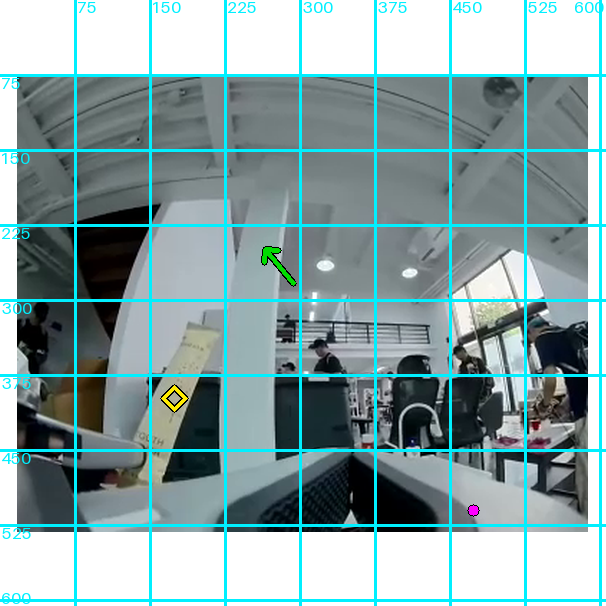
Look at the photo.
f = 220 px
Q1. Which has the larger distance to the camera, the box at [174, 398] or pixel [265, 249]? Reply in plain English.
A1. My answer is pixel [265, 249].

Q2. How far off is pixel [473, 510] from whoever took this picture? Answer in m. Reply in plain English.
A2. Pixel [473, 510] sits about 0.03 m away.

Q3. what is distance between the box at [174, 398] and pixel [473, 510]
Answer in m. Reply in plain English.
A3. About 0.27 m apart.

